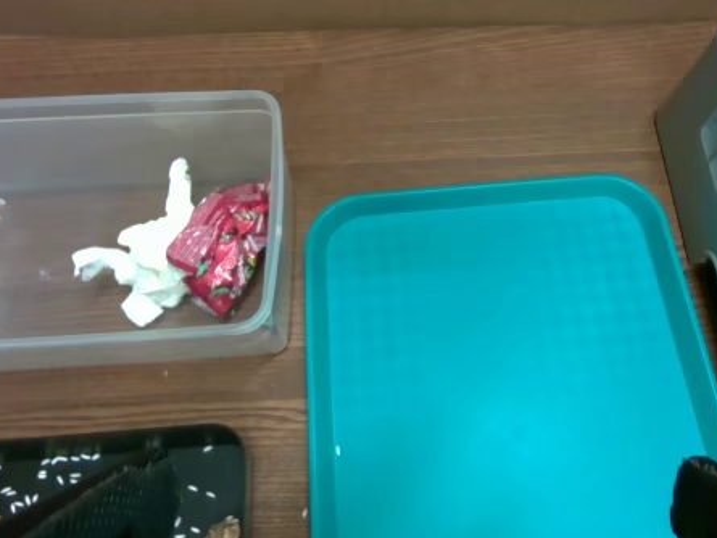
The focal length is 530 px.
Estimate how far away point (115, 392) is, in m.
0.397
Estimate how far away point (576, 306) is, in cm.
42.4
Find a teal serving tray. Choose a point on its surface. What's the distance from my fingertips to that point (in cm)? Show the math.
Where the fingertips would meet: pixel (421, 476), depth ≈ 9.5 cm
Teal serving tray: pixel (516, 405), depth ≈ 39.5 cm
Ahead = object depth - fingertip depth = 39.5 - 9.5 = 30.0 cm
Right of the fingertips ≈ 6.8 cm
Down from the fingertips ≈ 5.2 cm
Straight-line distance = sqrt(ahead^2 + right^2 + down^2) = sqrt(30.0^2 + 6.8^2 + 5.2^2) = 31.2 cm
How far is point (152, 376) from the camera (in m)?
0.403
